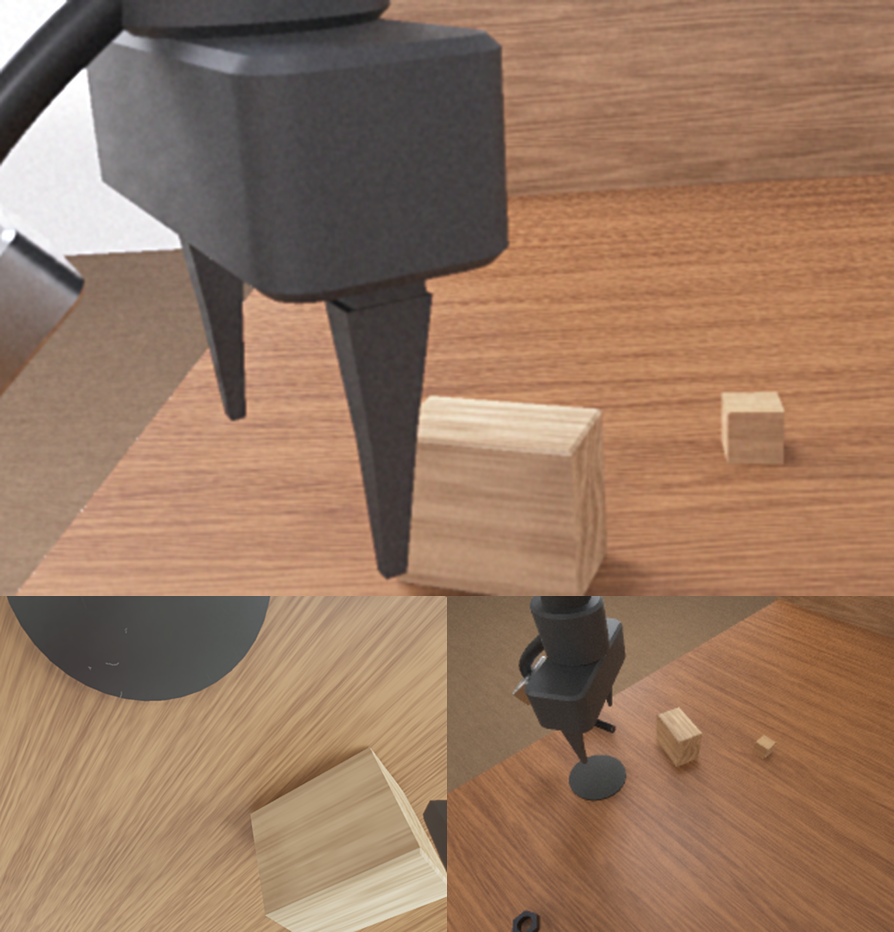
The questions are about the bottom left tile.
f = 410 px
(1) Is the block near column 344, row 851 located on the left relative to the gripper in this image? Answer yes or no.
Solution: no
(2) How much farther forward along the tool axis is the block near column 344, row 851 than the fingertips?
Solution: 5.0 centimetres
